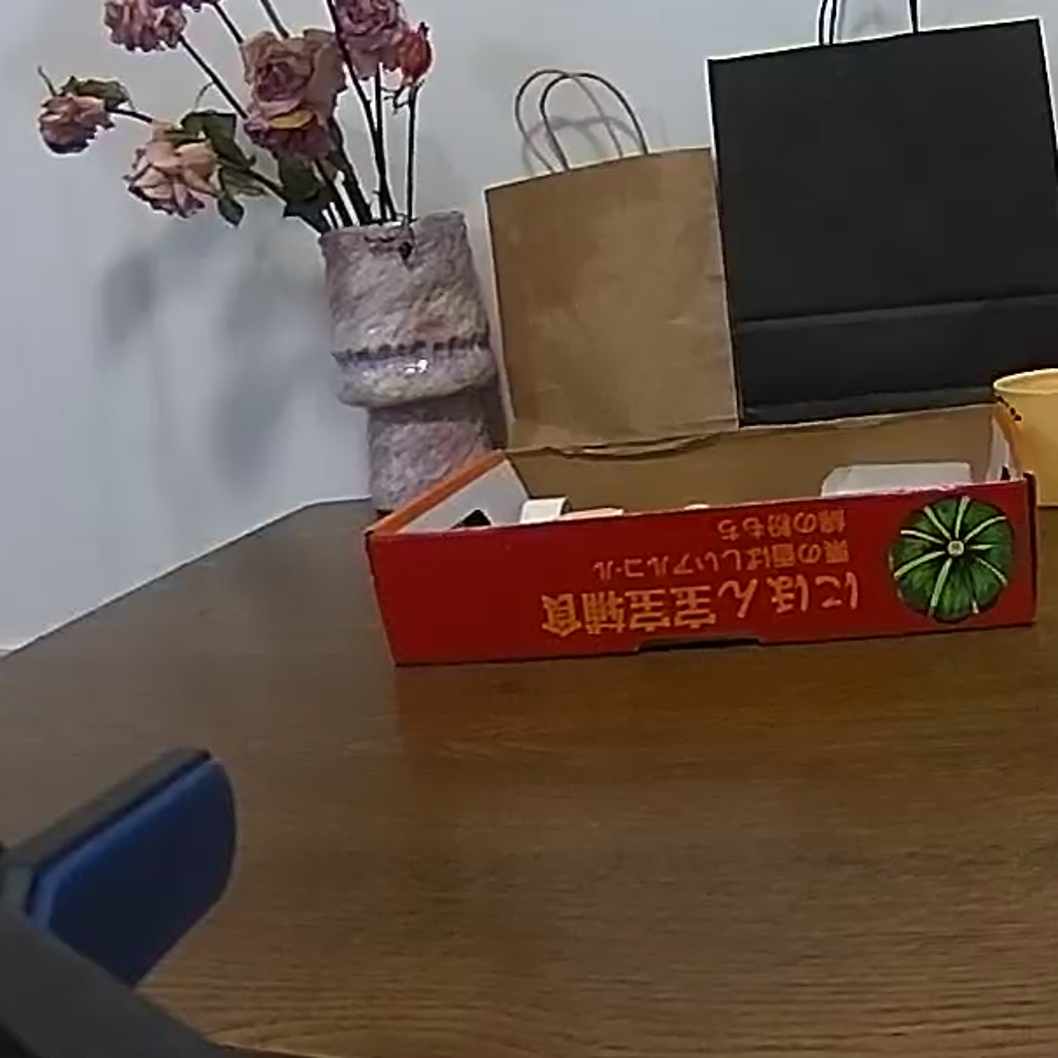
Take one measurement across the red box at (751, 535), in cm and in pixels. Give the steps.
Real size: about 32.1 cm
Endpoints: (370, 567), (1032, 513)
Size in pixels = sqrt((1032 - 370)^2 + (567 - 513)^2) = 664 px
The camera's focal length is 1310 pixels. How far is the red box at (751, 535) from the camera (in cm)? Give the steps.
Depth = focal length * real size / size in pixels = 1310 * 32.1 / 664 = 63.3 cm
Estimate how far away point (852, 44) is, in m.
0.906
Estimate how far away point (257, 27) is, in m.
1.118
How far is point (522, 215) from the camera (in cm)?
106.2
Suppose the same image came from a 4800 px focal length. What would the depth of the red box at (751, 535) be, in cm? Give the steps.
Depth = focal length * real size / size in pixels = 4800 * 32.1 / 664 = 232.0 cm
